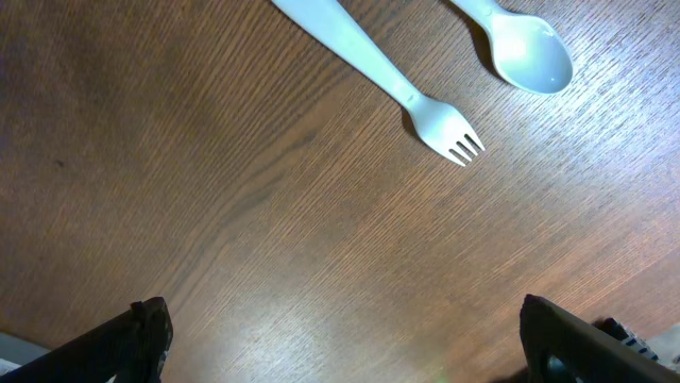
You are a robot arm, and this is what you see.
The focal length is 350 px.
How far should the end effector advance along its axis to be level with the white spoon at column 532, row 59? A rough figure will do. approx. 13 centimeters
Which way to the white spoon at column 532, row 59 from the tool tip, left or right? right
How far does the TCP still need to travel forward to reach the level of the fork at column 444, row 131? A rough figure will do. approx. 13 centimeters
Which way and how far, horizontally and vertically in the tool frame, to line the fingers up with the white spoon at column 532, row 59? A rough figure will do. right 11 centimeters / up 6 centimeters
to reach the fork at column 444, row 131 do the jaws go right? yes
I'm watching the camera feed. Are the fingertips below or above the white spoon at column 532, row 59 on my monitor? below
